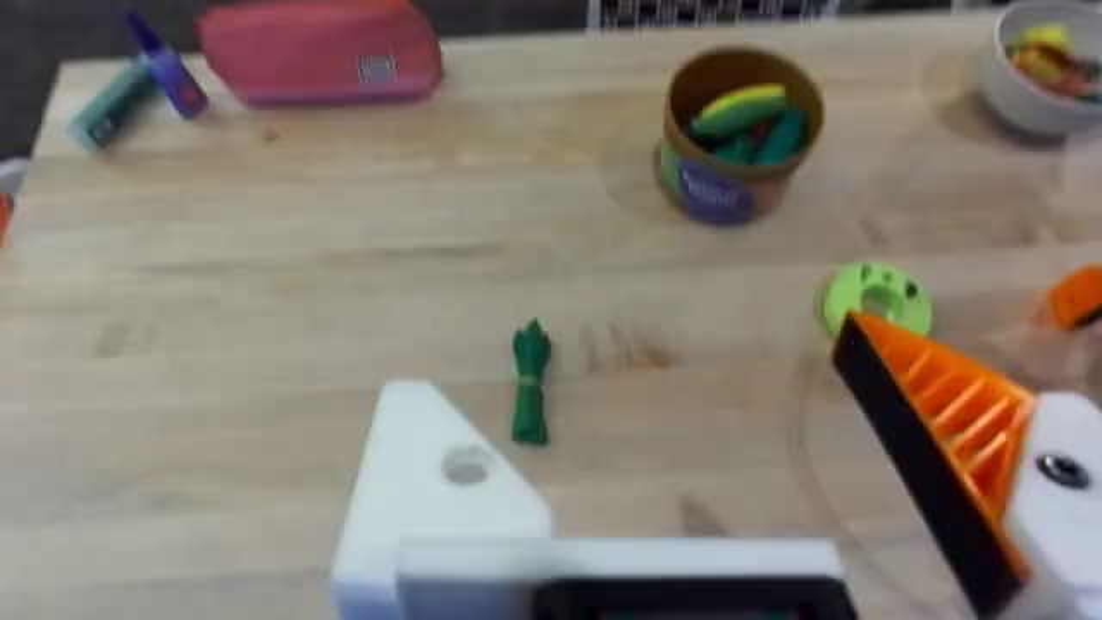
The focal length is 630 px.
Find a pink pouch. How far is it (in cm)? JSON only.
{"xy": [303, 52], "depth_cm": 63.7}
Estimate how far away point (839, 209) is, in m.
0.646
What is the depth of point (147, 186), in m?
0.663
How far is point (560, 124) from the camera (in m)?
0.706
